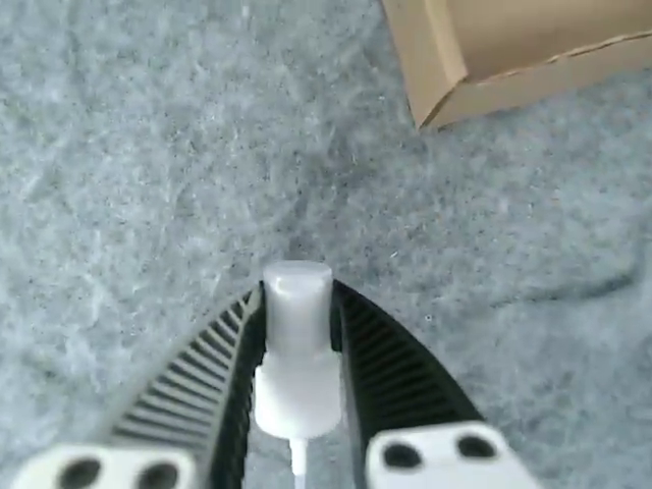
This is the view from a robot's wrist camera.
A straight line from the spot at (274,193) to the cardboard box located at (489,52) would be 9 centimetres long.
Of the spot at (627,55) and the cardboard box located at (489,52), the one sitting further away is the cardboard box located at (489,52).
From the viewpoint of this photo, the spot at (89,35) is 17 centimetres away.
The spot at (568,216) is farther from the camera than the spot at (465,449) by 9 centimetres.
